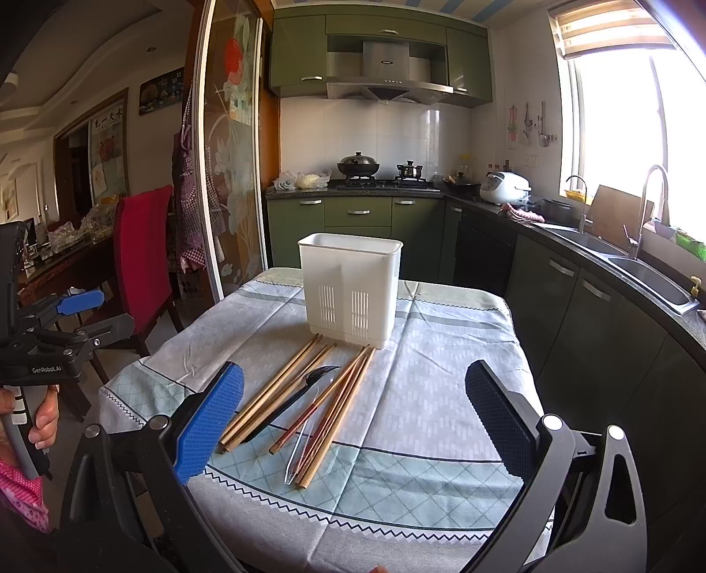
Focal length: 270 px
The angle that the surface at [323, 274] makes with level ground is 86 degrees.
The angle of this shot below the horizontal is 26 degrees.
